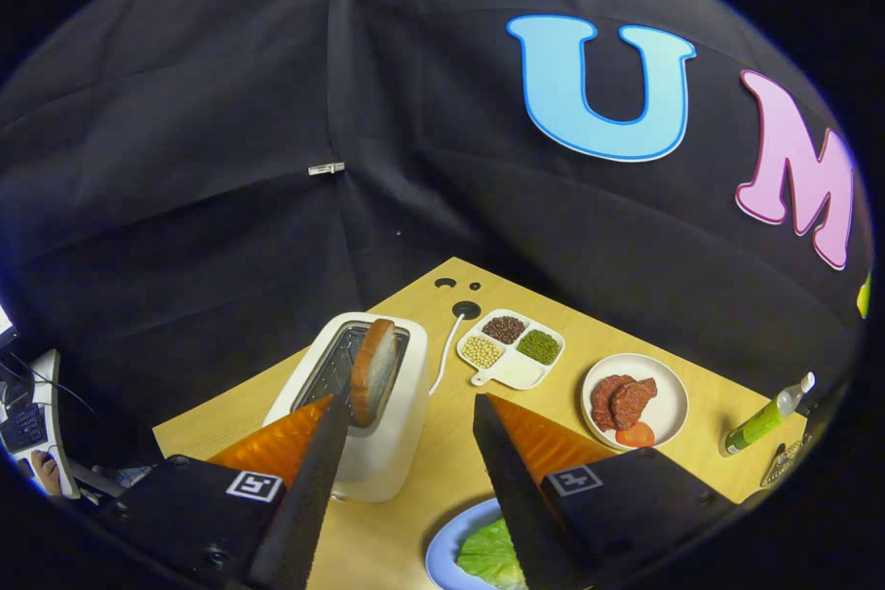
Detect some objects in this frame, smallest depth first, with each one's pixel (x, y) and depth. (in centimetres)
- white toaster: [376, 458], 21.9 cm
- bread slice: [375, 360], 25.8 cm
- brown meat patty: [628, 403], 35.1 cm
- brown meat patty: [601, 415], 35.7 cm
- white divided tray: [515, 370], 45.9 cm

